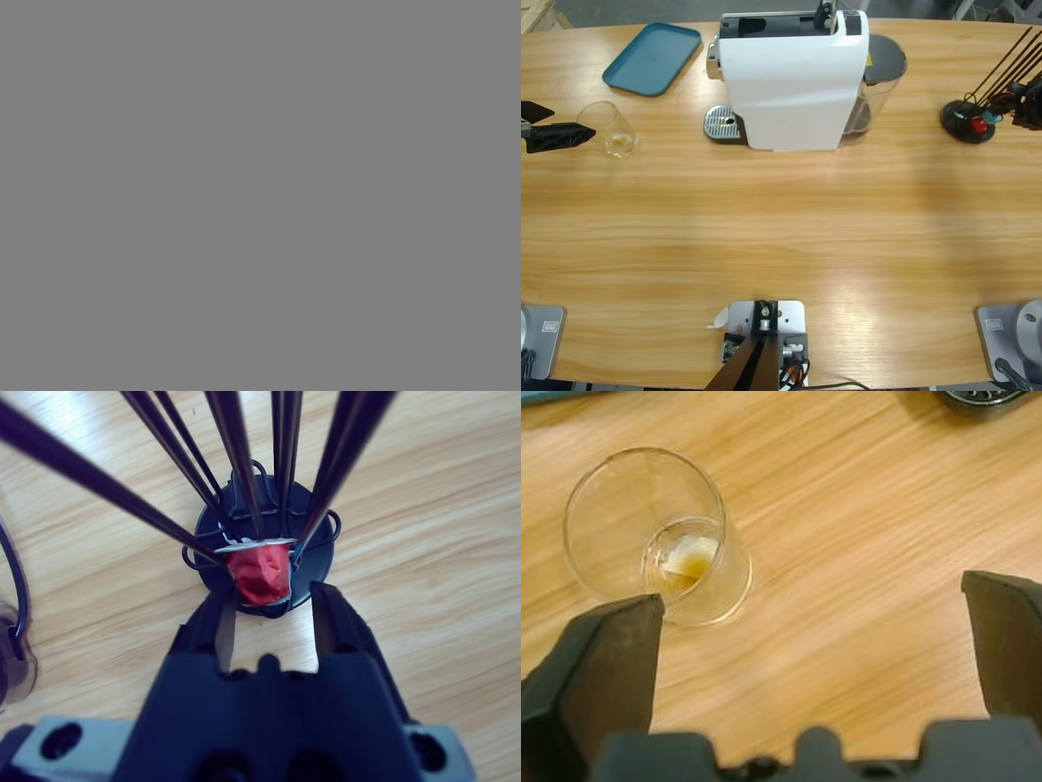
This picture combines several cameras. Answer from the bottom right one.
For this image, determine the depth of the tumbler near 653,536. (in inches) 11.7in
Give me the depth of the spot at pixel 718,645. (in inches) 11.0in
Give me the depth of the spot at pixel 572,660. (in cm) 8.6cm
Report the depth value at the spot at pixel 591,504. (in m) 0.221m
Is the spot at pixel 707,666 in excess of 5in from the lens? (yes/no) Yes
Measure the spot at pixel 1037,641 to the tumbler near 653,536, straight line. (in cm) 24.9cm
